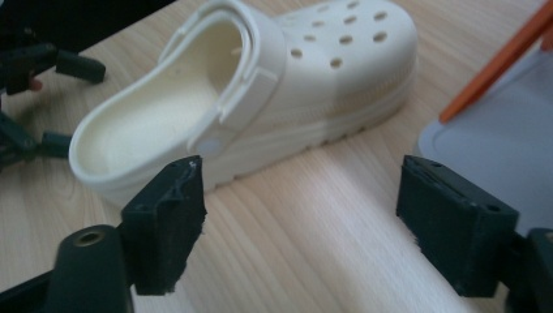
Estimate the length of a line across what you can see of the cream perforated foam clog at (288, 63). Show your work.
Real size ≈ 24.3 cm
Opposite edges: (71, 149), (408, 16)
Size in the image = √((408 - 71)² + (149 - 16)²) = 362 px
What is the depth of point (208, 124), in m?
0.157
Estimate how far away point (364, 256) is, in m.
0.180
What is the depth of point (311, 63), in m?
0.168
